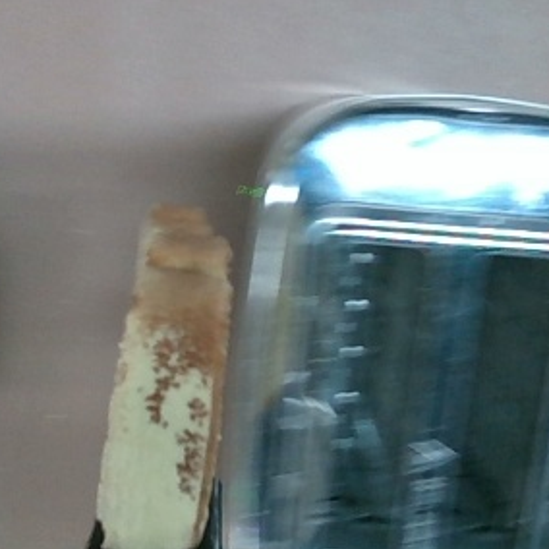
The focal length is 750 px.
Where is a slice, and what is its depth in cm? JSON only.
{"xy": [157, 470], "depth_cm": 12.2}
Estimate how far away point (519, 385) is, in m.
0.312
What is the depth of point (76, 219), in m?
0.477
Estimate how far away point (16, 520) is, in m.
0.520
